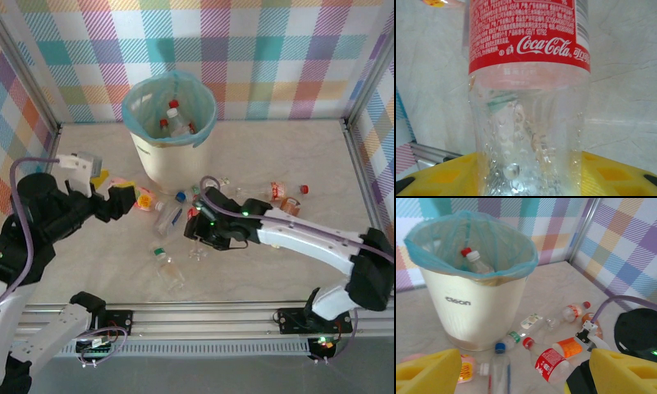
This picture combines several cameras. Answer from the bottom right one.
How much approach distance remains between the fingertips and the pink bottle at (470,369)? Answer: 8 inches
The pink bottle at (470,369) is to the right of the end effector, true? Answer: no
